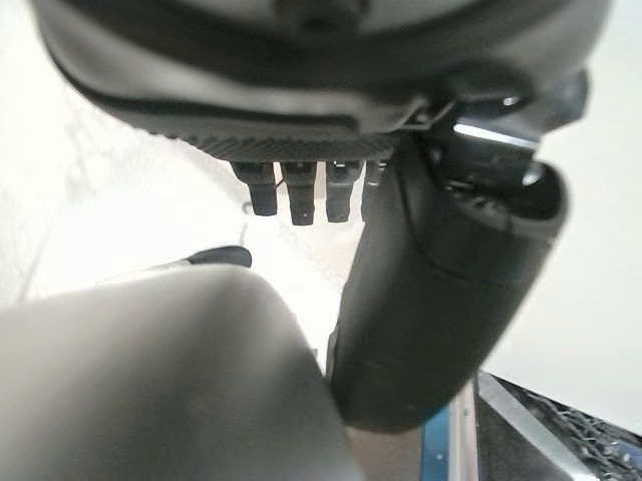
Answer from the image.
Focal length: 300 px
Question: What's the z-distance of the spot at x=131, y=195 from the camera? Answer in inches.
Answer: It's roughly 23.0 in from the lens.

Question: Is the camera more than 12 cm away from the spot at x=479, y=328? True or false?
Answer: False.

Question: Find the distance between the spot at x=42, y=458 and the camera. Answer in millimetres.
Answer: Close to 69 mm.

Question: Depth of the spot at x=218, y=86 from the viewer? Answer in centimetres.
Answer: The spot at x=218, y=86 sits about 4.9 cm away.

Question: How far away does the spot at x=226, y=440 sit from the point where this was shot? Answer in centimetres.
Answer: Around 7.9 cm.

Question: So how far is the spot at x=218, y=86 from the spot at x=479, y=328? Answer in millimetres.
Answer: Close to 62 mm.

